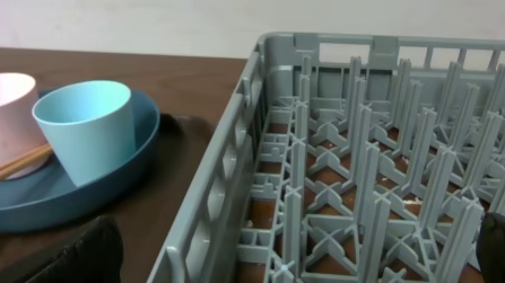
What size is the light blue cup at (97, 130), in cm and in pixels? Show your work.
Real size ~ 8.7 cm
Edge pixels: (71, 84), (117, 166)
Apparent size = sqrt((117 - 71)**2 + (166 - 84)**2) = 94 px
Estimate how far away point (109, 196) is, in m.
0.314
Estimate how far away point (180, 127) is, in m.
0.436
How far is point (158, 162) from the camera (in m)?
0.381
